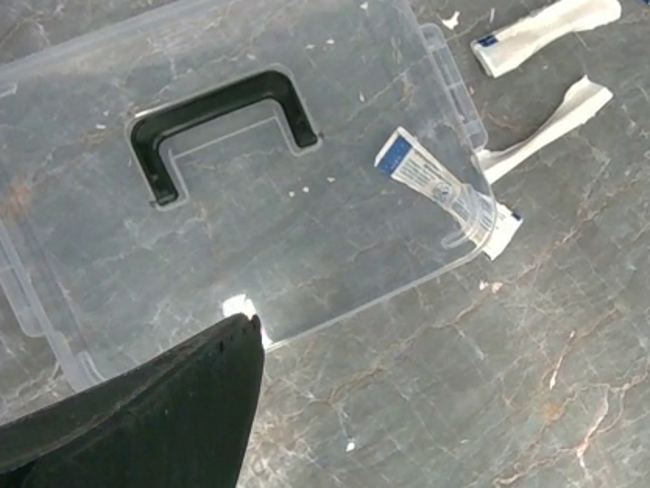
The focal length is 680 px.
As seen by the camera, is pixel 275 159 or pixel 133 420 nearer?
pixel 133 420

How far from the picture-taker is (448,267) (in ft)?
1.10

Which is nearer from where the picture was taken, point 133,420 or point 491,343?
point 133,420

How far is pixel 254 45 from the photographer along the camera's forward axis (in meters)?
0.35

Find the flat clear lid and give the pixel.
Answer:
[212,162]

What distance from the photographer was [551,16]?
34.5 cm

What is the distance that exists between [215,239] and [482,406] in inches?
6.33

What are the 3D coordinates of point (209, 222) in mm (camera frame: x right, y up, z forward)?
(-54, 11, 353)

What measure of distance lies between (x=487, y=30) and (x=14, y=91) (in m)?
0.23

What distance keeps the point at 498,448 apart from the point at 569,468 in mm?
42

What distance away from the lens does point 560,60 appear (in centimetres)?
35.0

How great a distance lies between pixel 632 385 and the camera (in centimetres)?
34.4

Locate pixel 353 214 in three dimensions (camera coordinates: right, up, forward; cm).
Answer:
(1.6, 1.5, 35.1)

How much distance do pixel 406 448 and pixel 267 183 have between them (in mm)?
153

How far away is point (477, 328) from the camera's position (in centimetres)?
34.8

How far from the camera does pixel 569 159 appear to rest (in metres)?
0.35

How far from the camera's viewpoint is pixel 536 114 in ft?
1.15
